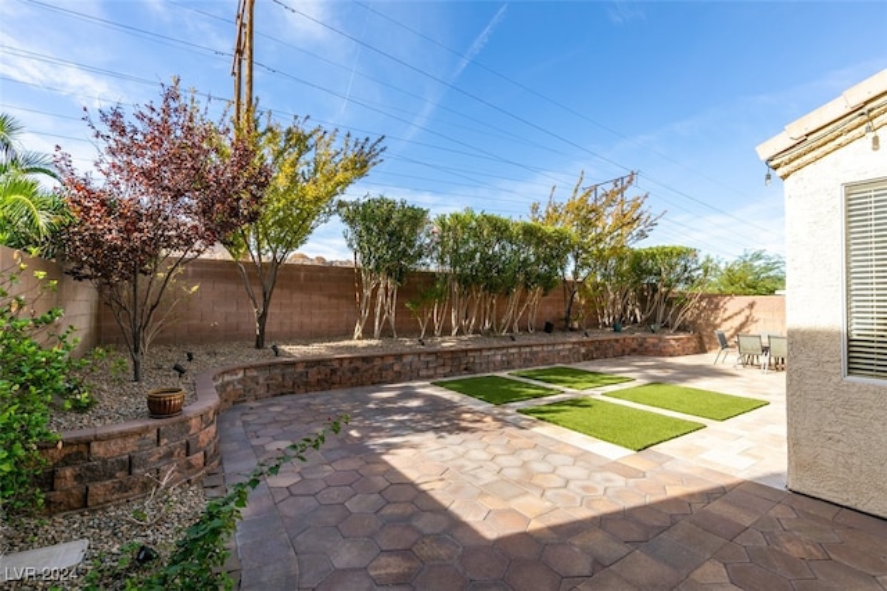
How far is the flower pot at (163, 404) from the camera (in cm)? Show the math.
Endpoints: (146, 402), (184, 402)
Real size ≈ 35.5 cm
Apparent size = 184 − 146 = 38 px
Focal length ≈ 380 px
Depth = focal length × real size ÷ apparent size = 380 × 35.5 ÷ 38 = 355.0 cm
